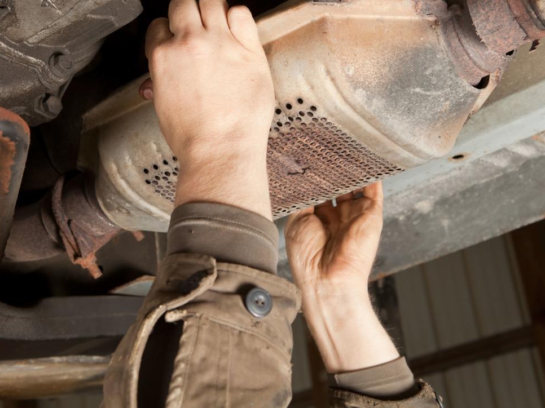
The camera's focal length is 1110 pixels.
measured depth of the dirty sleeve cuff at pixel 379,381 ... 111.4 centimetres
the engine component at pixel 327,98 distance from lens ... 97.0 centimetres
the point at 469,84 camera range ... 100.3 centimetres
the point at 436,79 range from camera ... 98.9 centimetres
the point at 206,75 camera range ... 94.4 centimetres
